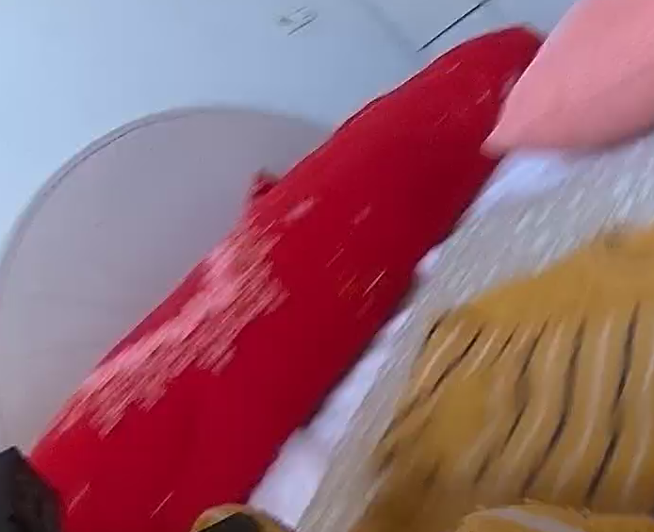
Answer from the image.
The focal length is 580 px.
Input: how far away is the spot at pixel (239, 156) from the spot at pixel (478, 154)
Report lengths in inches.
Output: 41.0 in
Input: I want to know how far the spot at pixel (576, 231) is from the camera. Report lengths in inches.
Output: 19.2 in
Input: Is the spot at pixel (580, 257) nearer the camera than the spot at pixel (385, 120), or is it the reverse?
Output: The spot at pixel (580, 257)
Input: The spot at pixel (478, 154) and the spot at pixel (51, 338): how much farther off is the second one (inches)?
Output: 20.6 in
Input: Checking: how far is the spot at pixel (51, 338) from the spot at pixel (576, 231) (inches)?
Output: 51.8 in
Input: Range to the spot at pixel (226, 185) (inches)?
Output: 67.5 in
